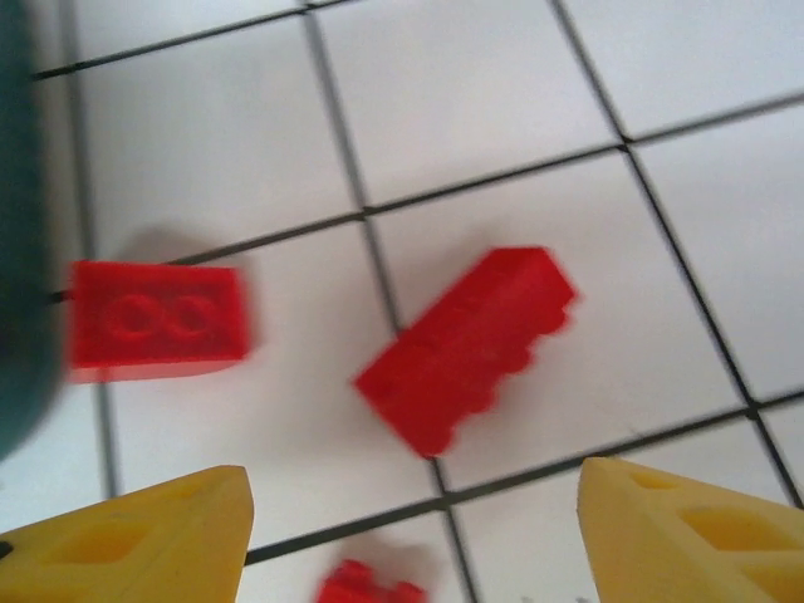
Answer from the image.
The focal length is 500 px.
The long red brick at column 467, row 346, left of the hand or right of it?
right
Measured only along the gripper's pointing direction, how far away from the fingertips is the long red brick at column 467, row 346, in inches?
2
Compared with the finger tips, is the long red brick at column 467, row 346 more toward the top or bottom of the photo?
top
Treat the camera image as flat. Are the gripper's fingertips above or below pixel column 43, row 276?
below
